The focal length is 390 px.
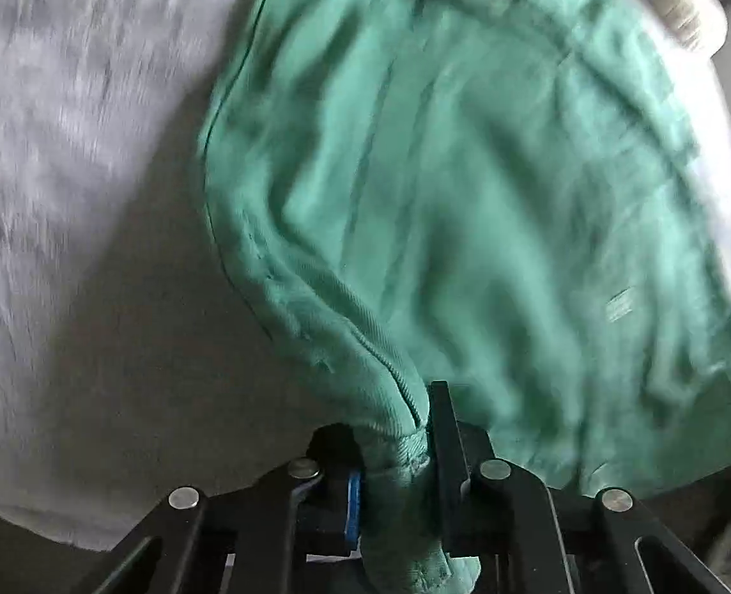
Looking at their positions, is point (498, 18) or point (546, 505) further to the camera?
point (498, 18)

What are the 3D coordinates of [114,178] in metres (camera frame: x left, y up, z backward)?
(0.108, 0.049, -0.139)

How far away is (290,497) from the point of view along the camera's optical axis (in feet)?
0.226

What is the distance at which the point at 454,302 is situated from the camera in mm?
176

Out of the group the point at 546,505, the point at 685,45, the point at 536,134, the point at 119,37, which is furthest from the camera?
the point at 685,45

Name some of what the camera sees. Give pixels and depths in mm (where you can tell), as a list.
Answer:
- grey fluffy blanket [46,111]
- green shirt [462,162]: 189 mm

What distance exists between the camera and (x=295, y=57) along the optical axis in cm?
15.5

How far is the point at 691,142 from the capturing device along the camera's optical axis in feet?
1.159

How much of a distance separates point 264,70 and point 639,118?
354mm

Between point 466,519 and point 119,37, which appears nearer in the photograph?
point 466,519

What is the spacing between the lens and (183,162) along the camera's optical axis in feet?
0.499

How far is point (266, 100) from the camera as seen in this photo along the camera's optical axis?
15.0 centimetres

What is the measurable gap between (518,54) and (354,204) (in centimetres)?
18.0

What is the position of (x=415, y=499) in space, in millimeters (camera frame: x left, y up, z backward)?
(-10, -45, -80)

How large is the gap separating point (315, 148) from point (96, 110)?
0.105 metres

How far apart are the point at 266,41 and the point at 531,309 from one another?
18.4cm

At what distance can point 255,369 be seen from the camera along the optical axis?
169 mm

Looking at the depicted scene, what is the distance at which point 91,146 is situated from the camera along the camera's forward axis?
13.2 centimetres
